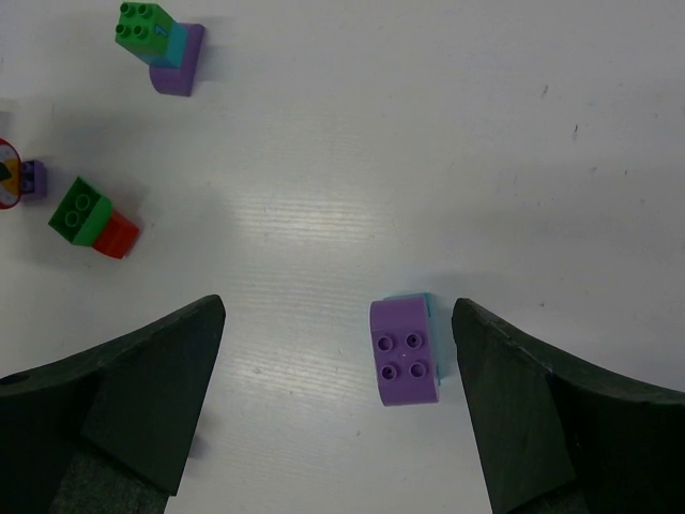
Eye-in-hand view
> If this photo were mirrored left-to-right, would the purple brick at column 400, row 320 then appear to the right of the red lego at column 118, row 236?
no
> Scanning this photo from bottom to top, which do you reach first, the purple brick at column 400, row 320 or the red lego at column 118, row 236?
the purple brick
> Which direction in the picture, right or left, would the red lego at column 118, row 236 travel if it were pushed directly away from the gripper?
left
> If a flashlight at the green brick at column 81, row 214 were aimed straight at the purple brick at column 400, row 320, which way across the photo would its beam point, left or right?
right
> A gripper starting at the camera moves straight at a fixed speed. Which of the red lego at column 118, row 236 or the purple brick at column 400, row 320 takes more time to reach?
the red lego
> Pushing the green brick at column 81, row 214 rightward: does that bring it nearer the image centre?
yes
